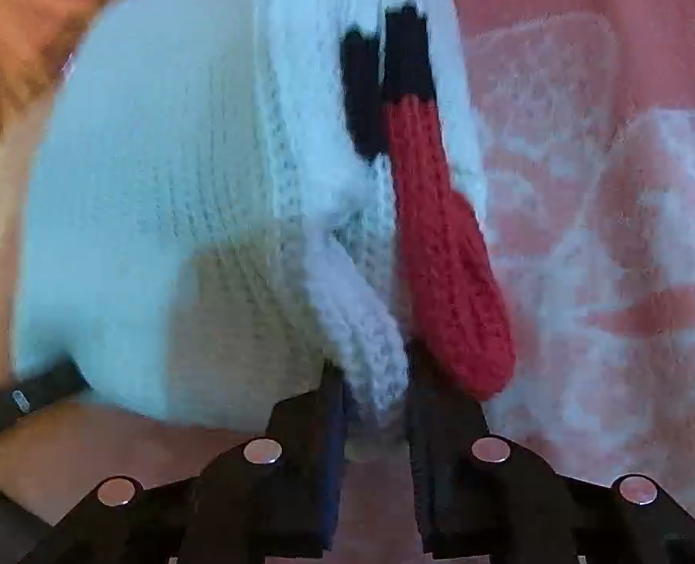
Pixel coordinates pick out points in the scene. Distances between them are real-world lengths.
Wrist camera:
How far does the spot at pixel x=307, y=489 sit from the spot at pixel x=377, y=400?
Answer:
About 1.4 inches.
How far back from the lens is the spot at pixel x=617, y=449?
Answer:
About 3.9 inches.
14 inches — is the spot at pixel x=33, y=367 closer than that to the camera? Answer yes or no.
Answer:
Yes.
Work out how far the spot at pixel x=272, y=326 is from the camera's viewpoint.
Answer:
About 5.4 inches.
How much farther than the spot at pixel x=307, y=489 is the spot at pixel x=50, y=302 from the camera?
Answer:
About 4.1 inches.
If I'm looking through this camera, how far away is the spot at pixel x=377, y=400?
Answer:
About 4.3 inches.
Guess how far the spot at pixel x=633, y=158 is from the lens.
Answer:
About 5.0 inches.
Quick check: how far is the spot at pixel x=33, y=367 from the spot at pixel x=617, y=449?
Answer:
About 9.0 inches.
